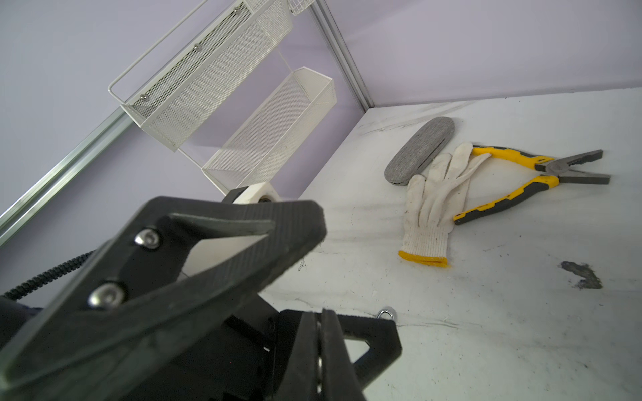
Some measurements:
The range from the camera to the surface at [579, 385] is 7.6 in.
The range from the camera to the surface at [578, 238] is 9.8 in.
The range from the camera to the surface at [275, 23] is 16.8 in.
The range from the camera to the surface at [364, 155] is 22.6 in.
The range from the camera to the surface at [341, 371] is 2.5 in.
The range from the camera to the surface at [578, 330] is 8.3 in.
Looking through the camera, the surface at [584, 34] is about 12.7 in away.
